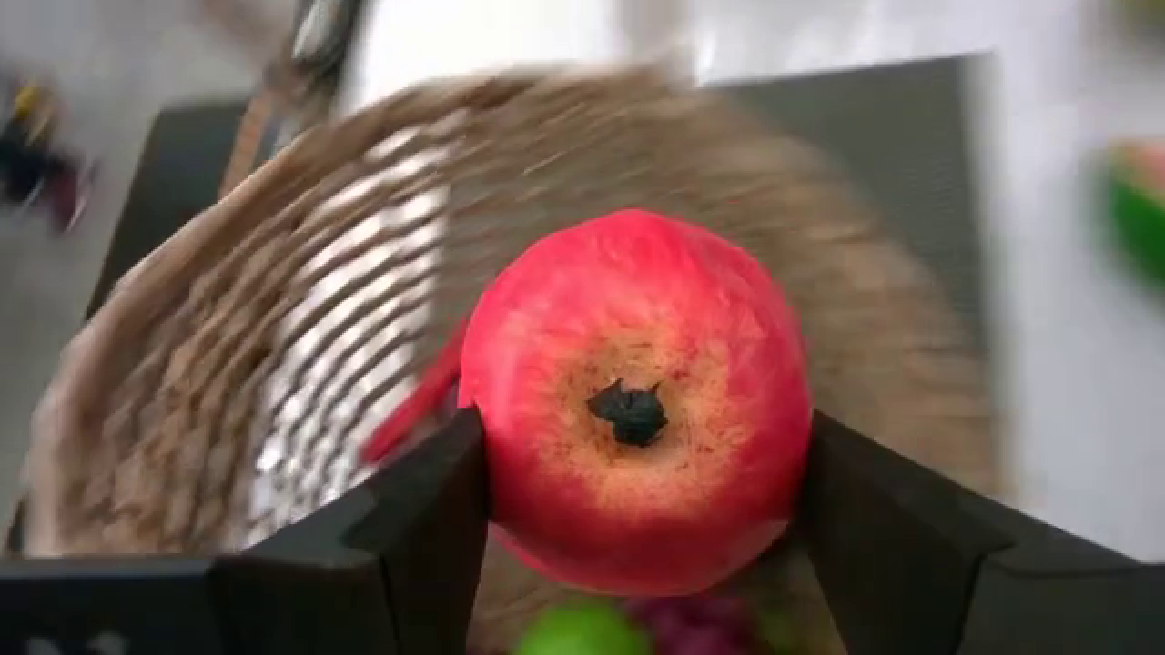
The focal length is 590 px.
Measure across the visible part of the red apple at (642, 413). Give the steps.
Actual span: about 6.6 cm
Endpoints: (586, 223), (696, 591)
Span in pixels = sqrt((696 - 586)^2 + (591 - 223)^2) = 384 px
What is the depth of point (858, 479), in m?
0.080
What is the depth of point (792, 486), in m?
0.096
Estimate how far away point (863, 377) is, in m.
0.191
